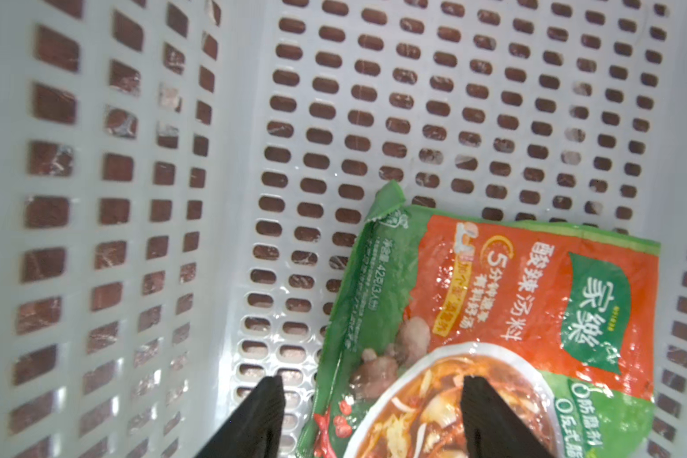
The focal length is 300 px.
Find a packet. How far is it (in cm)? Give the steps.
Position in the image: (520, 304)
Edge pixels: (328, 326), (652, 401)
Apparent size = sqrt((652 - 328)^2 + (401 - 326)^2) = 333 px
Actual size ≈ 15.7 cm
Distance = focal length * actual size / apparent size = 300 * 15.7 / 333 = 14.1 cm
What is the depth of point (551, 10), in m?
0.128
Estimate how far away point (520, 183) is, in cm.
13.4
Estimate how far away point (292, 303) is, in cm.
12.9
